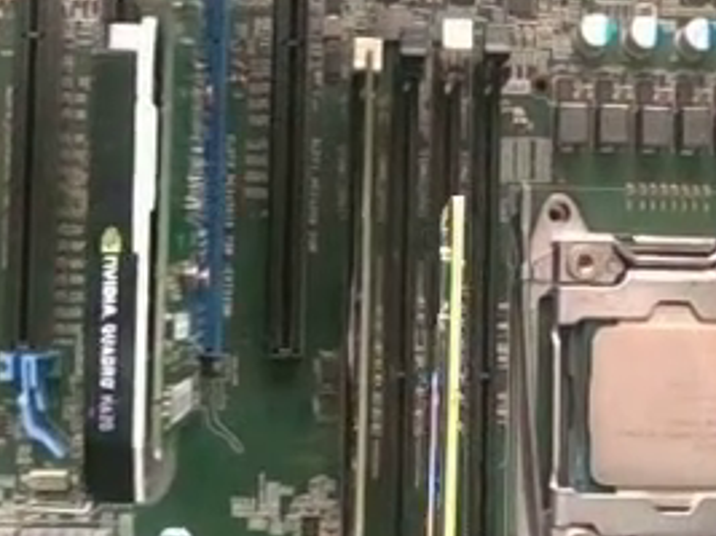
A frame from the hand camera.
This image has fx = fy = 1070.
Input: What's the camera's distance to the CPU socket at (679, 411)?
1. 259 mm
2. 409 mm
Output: 1. 259 mm
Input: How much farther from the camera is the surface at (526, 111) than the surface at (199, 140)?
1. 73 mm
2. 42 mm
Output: 2. 42 mm
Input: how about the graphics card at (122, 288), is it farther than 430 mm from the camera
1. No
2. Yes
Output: 1. No
